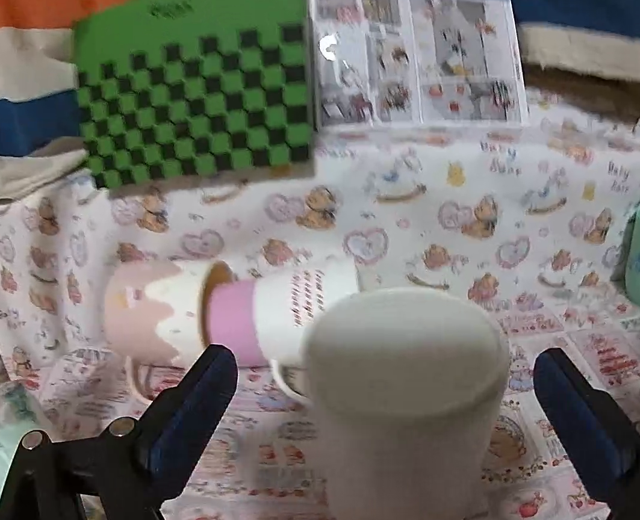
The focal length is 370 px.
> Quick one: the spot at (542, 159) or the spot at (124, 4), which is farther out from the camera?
spot at (542, 159)
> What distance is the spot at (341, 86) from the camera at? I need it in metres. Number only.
0.324
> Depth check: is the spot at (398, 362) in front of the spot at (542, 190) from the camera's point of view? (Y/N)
Y
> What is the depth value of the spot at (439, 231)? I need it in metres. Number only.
0.284
